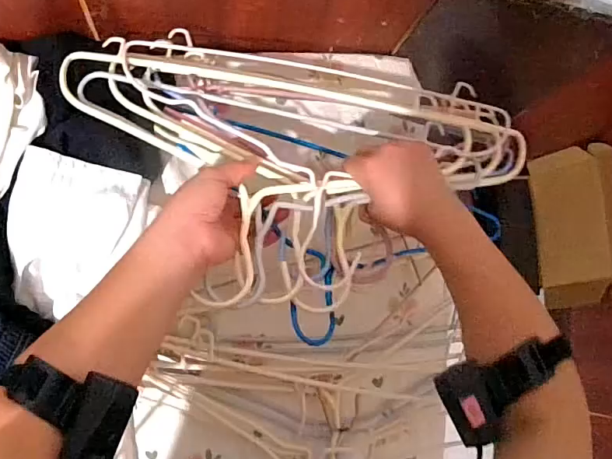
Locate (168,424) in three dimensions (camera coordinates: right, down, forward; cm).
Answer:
(-14.7, 22.8, 50.3)

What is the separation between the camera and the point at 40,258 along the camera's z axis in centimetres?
44.0

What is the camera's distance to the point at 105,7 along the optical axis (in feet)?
1.463

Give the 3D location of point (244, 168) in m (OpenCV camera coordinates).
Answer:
(-0.055, -0.054, 0.423)

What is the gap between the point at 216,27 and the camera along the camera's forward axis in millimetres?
527

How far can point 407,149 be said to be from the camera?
44.2cm

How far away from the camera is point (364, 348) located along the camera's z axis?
1.814 feet

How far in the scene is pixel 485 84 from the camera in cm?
128.9

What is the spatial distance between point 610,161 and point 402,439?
41.32 inches

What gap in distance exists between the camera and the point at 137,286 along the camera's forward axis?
33.4cm

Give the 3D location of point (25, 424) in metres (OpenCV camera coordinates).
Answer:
(-0.168, 0.130, 0.246)

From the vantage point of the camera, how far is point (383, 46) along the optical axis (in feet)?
2.025

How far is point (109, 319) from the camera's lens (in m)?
0.312
